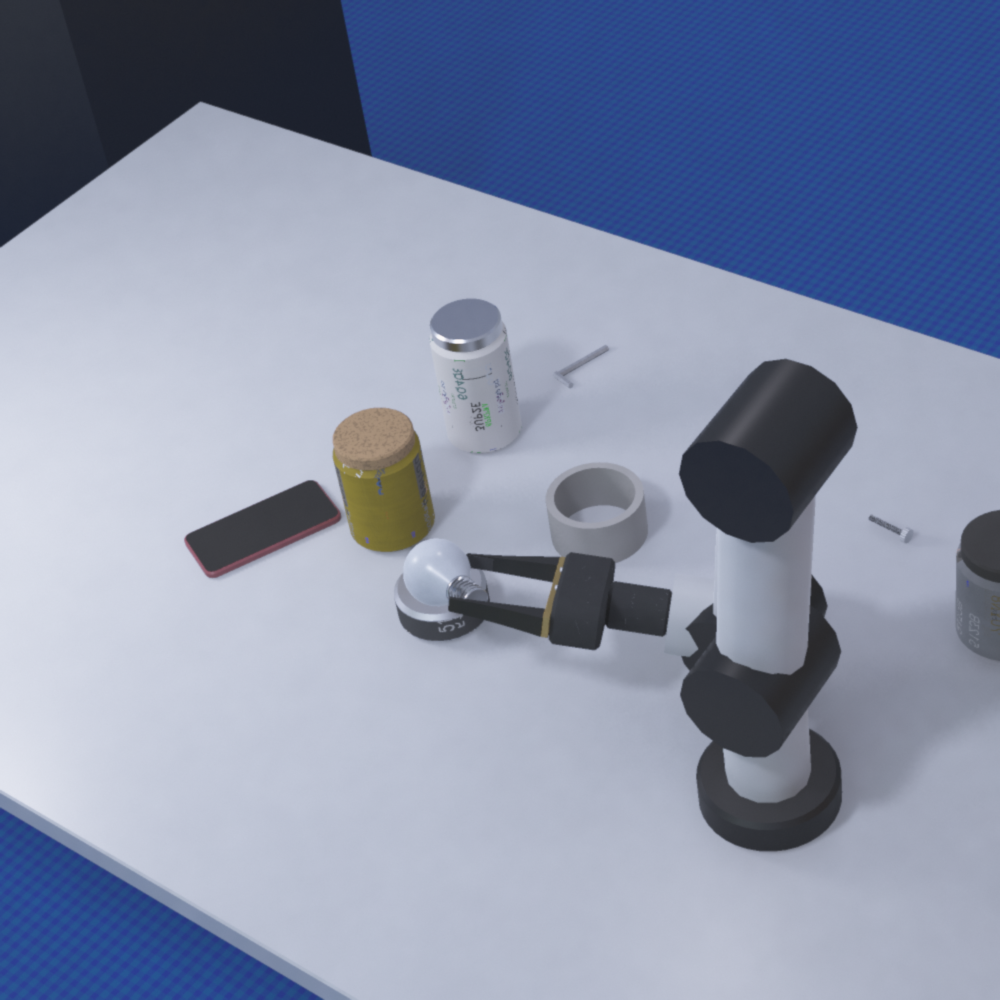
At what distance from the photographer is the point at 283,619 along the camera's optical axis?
2.025 meters

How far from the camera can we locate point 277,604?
2.041 meters

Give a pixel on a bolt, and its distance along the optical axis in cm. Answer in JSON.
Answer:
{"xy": [903, 533], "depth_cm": 198.5}

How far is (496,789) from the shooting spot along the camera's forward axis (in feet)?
6.031

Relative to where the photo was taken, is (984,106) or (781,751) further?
(984,106)

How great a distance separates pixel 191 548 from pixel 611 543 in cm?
41.1

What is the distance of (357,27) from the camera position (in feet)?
14.667

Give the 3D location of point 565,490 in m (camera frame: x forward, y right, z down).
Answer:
(2.055, 0.062, -0.009)

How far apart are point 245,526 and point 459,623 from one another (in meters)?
0.275

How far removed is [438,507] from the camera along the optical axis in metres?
2.113

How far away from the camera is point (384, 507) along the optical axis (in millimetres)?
2029

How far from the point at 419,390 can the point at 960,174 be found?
1850 mm

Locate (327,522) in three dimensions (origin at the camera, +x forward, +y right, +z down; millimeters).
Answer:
(2107, -166, 22)

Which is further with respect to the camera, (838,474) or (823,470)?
(838,474)

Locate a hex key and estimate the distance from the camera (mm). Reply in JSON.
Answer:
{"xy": [578, 364], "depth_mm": 2241}

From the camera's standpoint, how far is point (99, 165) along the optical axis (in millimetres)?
2870

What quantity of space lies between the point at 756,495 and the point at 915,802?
407 mm

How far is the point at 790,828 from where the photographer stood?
5.676 ft

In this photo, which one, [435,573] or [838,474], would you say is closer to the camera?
[435,573]
